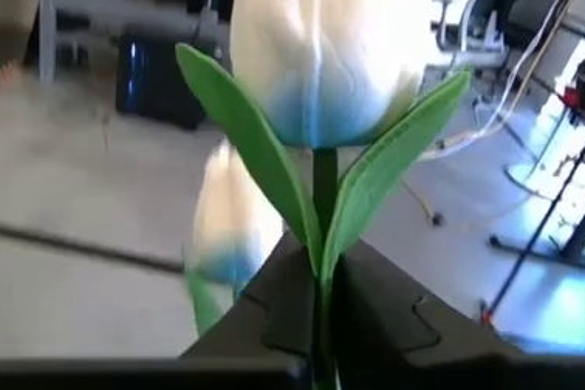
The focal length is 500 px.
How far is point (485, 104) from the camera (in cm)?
423.3
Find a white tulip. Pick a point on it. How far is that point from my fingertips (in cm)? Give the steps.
Where the fingertips would meet: pixel (308, 258), depth ≈ 10.9 cm
White tulip: pixel (331, 36), depth ≈ 8.9 cm
Ahead = object depth - fingertip depth = 8.9 - 10.9 = -2.0 cm
Right of the fingertips ≈ 0.2 cm
Down from the fingertips ≈ -4.3 cm
Straight-line distance = √(ahead² + right² + down²) = √((-2.0)² + 0.2² + (-4.3)²) = 4.7 cm
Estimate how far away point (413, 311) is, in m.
0.07
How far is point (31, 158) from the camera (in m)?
2.17
